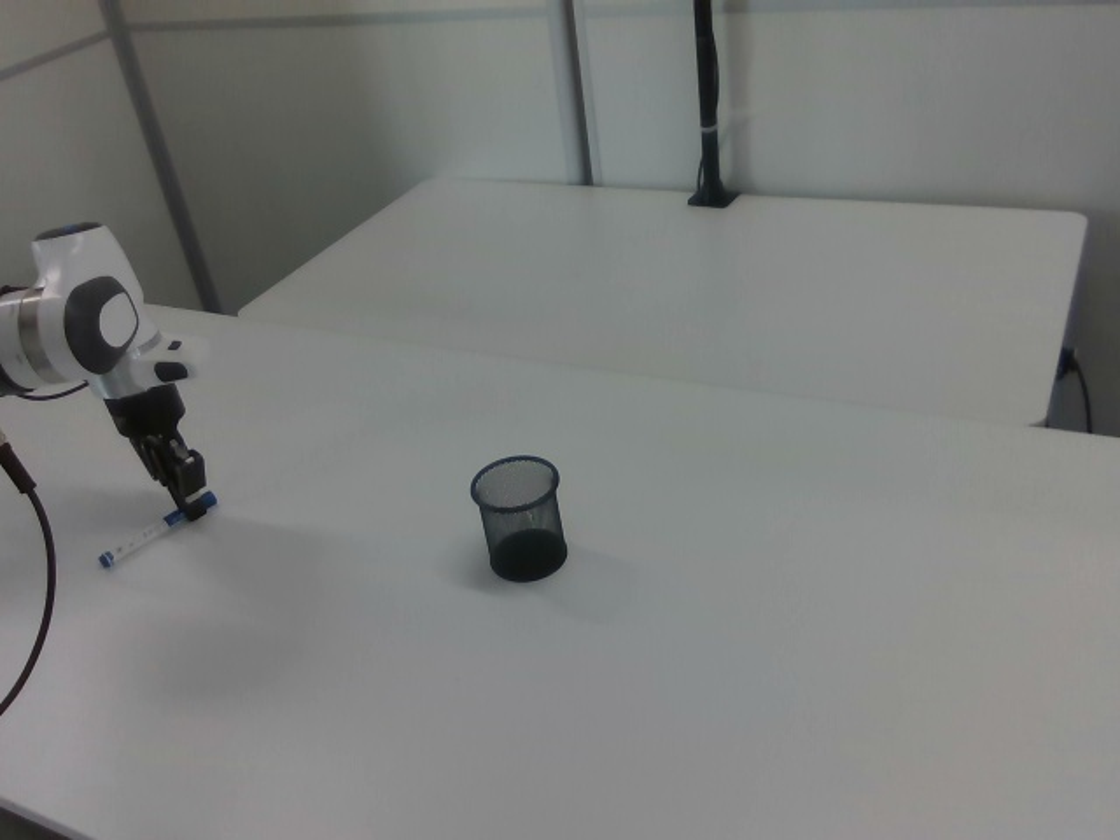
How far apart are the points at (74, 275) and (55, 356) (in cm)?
8.5
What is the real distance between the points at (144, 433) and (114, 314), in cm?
17.0
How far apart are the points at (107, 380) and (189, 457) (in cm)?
12.0
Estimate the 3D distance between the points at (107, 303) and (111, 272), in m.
0.064
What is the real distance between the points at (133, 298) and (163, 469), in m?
0.205
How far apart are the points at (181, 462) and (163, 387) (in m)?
0.085
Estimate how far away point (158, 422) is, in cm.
116.9
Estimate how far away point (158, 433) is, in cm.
117.3
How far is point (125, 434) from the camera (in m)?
1.175
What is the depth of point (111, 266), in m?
1.087
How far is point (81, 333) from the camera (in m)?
1.010
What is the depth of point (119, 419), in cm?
116.2
